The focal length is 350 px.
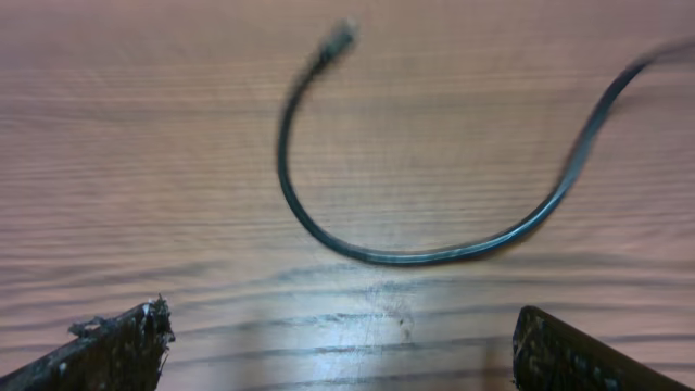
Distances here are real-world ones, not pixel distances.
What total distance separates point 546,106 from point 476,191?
0.066m

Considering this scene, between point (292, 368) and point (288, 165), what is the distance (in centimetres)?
9.7

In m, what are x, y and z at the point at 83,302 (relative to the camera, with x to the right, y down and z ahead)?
(-0.122, 0.050, 0.162)

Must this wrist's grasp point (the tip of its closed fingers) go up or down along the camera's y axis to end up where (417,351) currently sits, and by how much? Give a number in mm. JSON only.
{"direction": "down", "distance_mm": 28}

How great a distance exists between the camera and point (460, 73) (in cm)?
20.3

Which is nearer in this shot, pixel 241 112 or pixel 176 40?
pixel 241 112

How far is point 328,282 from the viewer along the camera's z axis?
15.6cm

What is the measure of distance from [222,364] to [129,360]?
0.247ft

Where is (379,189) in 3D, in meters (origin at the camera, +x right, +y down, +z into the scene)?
(0.017, -0.002, 0.175)

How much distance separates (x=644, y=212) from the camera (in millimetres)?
157

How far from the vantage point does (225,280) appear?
16.1cm

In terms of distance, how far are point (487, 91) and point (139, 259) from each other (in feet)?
0.659

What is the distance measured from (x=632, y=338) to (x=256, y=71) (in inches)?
9.01

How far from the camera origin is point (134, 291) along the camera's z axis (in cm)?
16.2

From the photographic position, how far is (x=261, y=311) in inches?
6.03

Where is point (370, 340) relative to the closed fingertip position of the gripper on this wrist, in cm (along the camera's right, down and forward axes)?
(1.1, 2.5, 4.9)

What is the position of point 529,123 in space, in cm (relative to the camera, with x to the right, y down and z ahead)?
(9.7, -3.7, 18.4)

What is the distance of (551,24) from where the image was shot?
21.4cm

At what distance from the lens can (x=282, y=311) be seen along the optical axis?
0.152m

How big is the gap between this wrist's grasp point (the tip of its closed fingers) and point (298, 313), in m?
0.062

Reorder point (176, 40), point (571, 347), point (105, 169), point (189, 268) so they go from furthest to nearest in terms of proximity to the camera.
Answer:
point (176, 40)
point (105, 169)
point (189, 268)
point (571, 347)

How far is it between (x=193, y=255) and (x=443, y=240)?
117mm

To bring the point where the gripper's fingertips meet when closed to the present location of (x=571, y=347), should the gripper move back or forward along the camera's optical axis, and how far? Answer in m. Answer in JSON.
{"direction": "back", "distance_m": 0.022}

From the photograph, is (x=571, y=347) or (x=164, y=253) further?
(x=164, y=253)

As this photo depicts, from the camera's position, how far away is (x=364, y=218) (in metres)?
0.168

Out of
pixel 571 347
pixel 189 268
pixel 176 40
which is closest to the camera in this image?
pixel 571 347
